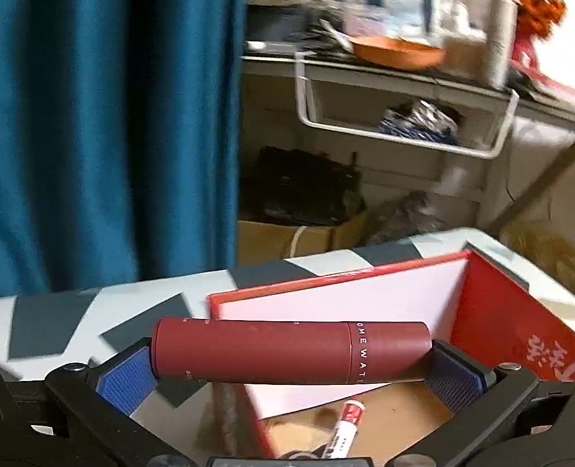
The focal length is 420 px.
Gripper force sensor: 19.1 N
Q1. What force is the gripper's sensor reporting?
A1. 19.1 N

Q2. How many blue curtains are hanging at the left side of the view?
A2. one curtain

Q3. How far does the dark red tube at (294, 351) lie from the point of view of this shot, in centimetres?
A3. 13 cm.

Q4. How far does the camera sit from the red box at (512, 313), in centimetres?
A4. 29 cm.

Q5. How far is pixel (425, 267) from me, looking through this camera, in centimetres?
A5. 31 cm.

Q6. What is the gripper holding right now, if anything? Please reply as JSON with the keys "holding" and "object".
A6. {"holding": true, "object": "dark red cylinder"}

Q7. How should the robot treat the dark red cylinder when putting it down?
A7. Lower it gently and release it only once it is supported, so it doesn't drop or roll away.

